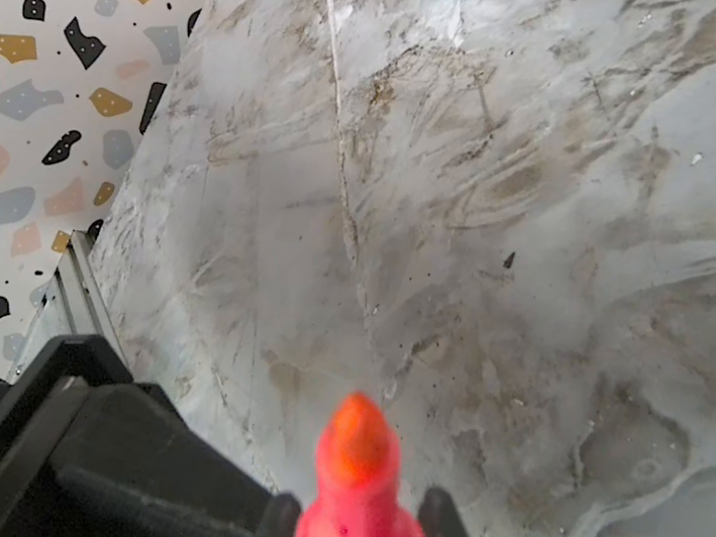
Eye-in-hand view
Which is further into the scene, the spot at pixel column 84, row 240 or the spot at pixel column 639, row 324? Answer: the spot at pixel column 84, row 240
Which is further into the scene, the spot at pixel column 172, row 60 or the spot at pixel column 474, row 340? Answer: the spot at pixel column 172, row 60
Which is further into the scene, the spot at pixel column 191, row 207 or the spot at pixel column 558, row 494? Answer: the spot at pixel column 191, row 207
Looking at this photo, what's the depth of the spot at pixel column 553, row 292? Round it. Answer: 25 cm
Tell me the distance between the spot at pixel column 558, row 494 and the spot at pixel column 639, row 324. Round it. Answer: 6 cm
